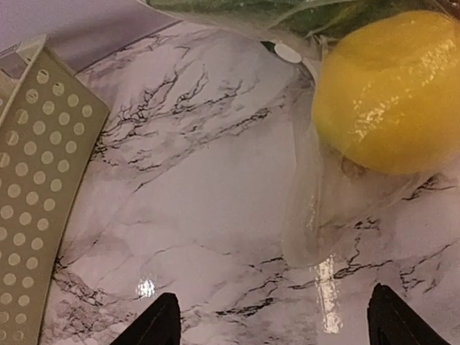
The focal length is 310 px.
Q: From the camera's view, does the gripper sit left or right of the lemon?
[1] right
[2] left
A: [2]
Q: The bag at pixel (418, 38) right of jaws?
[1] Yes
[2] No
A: [1]
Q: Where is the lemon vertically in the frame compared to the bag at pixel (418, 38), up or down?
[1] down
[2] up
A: [1]
